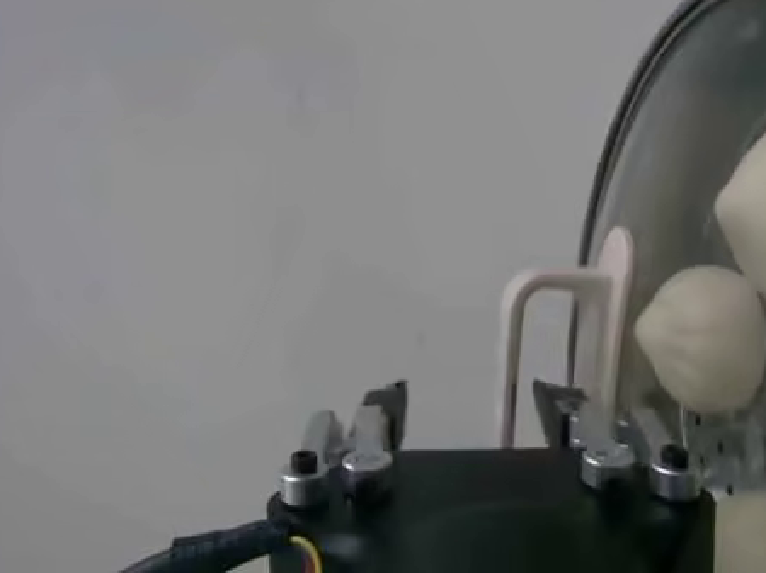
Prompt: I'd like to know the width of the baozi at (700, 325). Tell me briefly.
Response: The baozi at (700, 325) measures 5.8 cm across.

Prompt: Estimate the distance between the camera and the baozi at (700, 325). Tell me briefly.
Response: The baozi at (700, 325) is at a depth of 27.3 cm.

